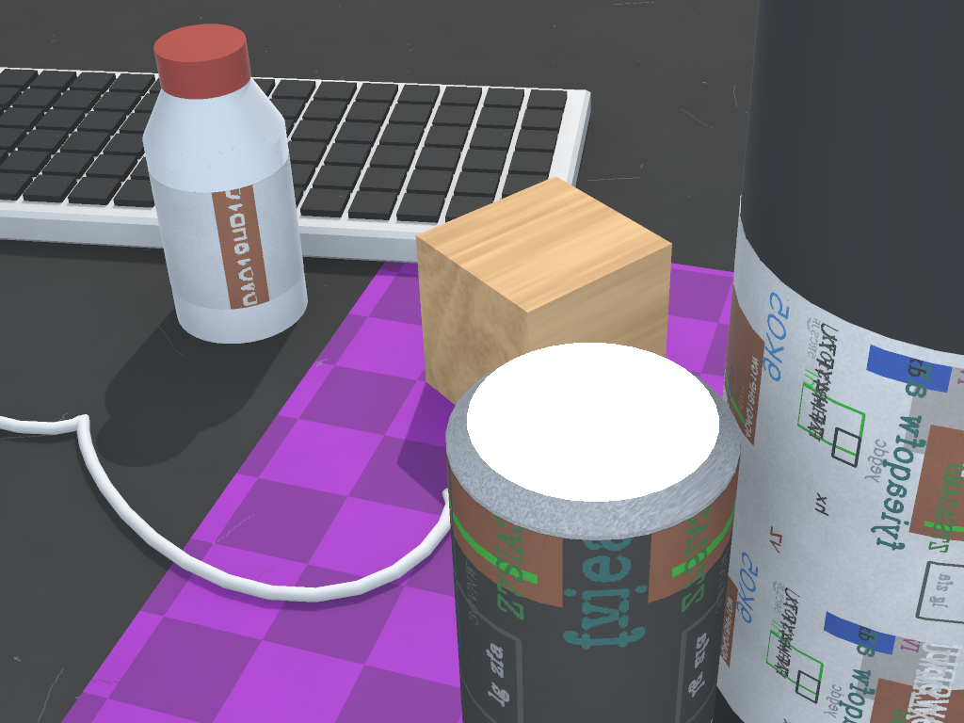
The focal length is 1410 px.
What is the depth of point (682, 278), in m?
0.528
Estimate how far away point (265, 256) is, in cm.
48.9
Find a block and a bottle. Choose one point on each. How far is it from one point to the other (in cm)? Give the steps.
Block: pixel (537, 283), depth ≈ 42.3 cm
Bottle: pixel (223, 190), depth ≈ 46.8 cm
Difference in the image plane ≈ 10.8 cm
Depth difference = 46.8 - 42.3 = 4.5 cm
Distance = sqrt(difference in the image plane^2 + depth difference^2) = sqrt(10.8^2 + 4.5^2) = 11.7 cm
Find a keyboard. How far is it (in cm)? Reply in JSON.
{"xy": [340, 152], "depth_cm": 58.0}
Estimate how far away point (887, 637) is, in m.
0.270
